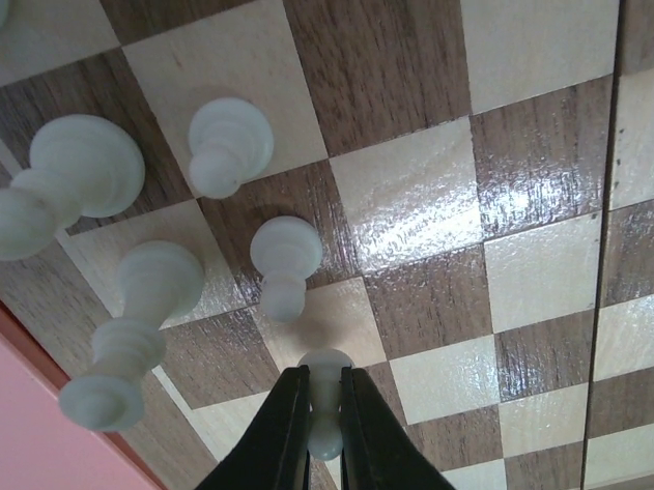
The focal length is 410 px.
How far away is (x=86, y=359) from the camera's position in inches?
4.17

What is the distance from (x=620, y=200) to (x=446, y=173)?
0.141ft

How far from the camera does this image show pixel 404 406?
4.86 inches

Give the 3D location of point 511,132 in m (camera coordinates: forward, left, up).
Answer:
(0.083, -0.038, 0.023)

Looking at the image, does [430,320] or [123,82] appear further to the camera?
[430,320]

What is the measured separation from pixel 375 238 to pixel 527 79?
44 mm

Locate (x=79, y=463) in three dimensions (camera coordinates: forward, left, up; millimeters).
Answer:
(158, 98, -87)

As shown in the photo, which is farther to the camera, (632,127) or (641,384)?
(641,384)

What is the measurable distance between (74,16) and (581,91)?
0.095m

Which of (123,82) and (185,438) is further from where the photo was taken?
(185,438)

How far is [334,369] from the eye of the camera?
9.5 cm

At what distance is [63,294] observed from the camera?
9.5cm

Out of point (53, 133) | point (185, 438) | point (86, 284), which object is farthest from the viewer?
point (185, 438)

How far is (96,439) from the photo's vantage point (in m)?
0.152

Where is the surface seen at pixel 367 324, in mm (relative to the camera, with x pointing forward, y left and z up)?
(106, -11, -21)

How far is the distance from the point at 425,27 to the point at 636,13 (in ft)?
0.128

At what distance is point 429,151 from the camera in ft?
0.276

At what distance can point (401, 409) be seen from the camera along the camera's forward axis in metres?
0.124

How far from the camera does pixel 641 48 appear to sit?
0.253 ft

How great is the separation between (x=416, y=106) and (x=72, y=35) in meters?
0.063

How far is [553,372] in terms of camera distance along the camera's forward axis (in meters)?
0.120

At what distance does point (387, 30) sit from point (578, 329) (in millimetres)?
95

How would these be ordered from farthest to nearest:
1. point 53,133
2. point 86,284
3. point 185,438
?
point 185,438, point 86,284, point 53,133
